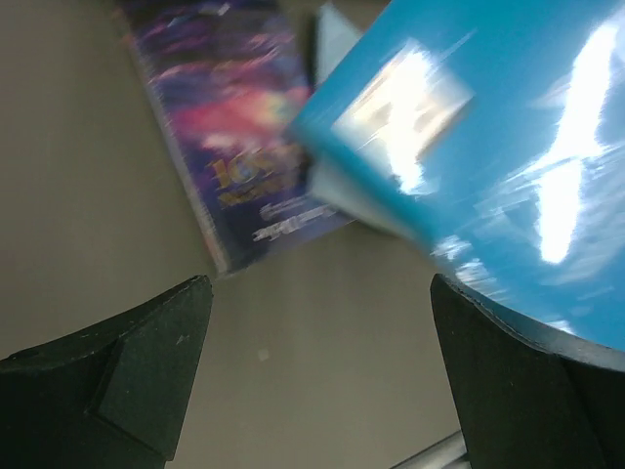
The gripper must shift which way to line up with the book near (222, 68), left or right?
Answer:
Left.
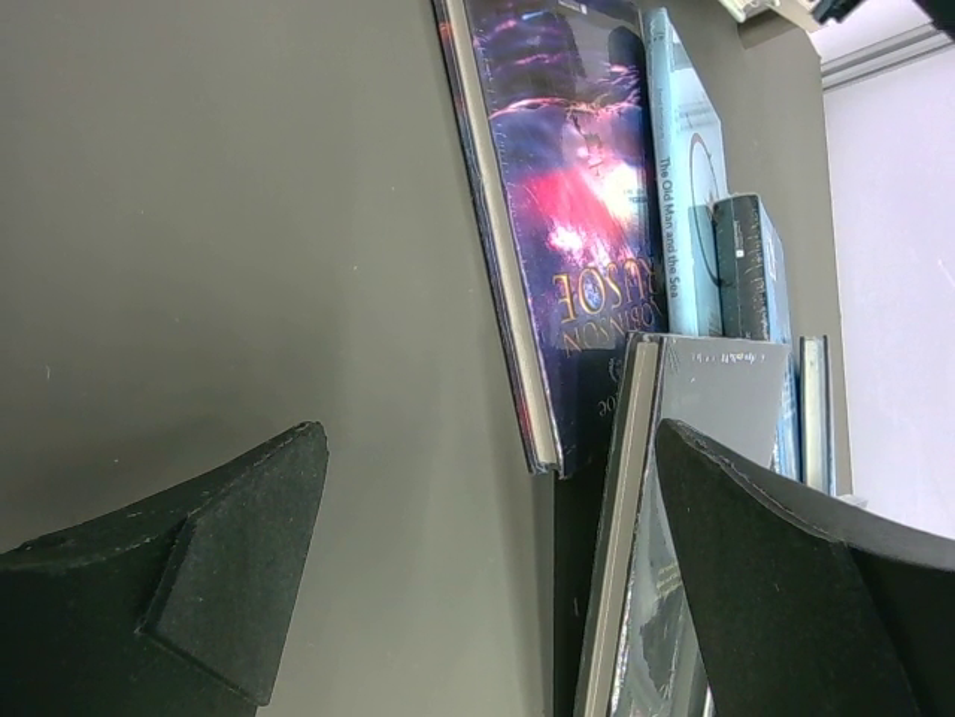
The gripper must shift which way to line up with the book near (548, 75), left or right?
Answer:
Right.
